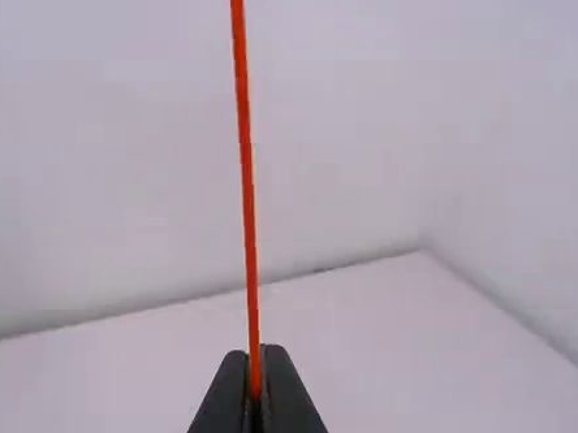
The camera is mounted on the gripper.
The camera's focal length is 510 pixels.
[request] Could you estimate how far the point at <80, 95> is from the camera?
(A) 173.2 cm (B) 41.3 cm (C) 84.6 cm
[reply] B
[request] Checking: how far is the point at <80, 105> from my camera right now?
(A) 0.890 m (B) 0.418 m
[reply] B
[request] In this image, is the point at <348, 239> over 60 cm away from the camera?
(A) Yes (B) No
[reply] A
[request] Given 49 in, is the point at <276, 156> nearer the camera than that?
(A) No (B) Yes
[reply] B
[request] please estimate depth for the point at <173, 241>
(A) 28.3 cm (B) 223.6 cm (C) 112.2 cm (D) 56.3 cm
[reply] D
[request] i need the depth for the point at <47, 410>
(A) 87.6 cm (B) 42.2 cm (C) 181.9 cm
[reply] B
